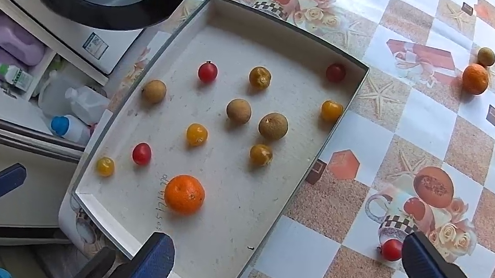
How far does the red cherry tomato at [142, 152] sit from the small tan round fruit at [272, 126] in inches? Round it. Just the number. Answer: 6
I'm wondering whether the small tan round fruit at [272, 126] is less wide than 2 in. Reply YES or NO. Answer: YES.
Can you tell how far the red cherry tomato at [142, 152] is from the camera in inches? Round it. Just the number. Answer: 10
